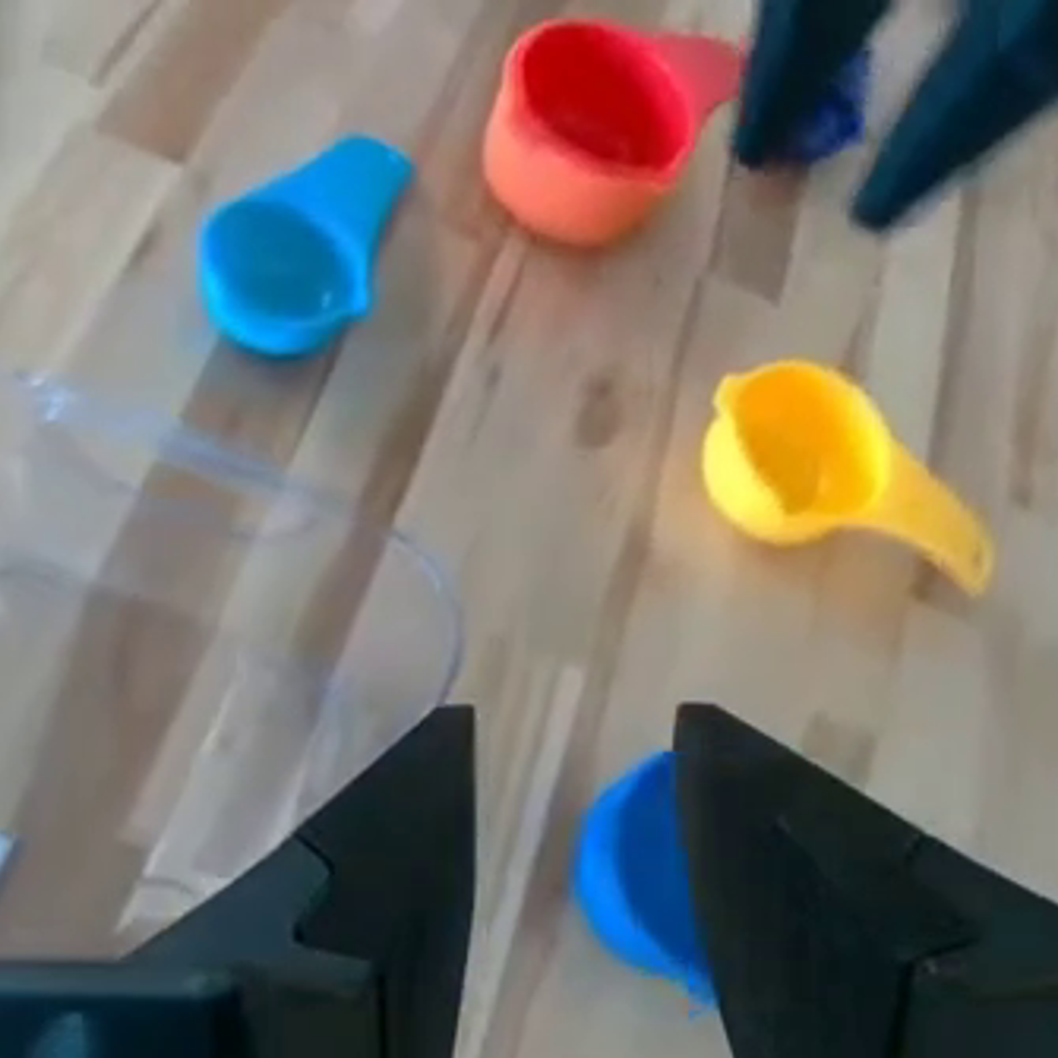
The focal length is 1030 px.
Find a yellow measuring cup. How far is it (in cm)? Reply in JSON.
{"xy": [813, 472], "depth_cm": 43.7}
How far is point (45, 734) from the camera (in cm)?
32.8
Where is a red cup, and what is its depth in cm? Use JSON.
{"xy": [607, 96], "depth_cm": 45.0}
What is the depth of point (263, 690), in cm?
35.4
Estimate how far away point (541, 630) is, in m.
0.392
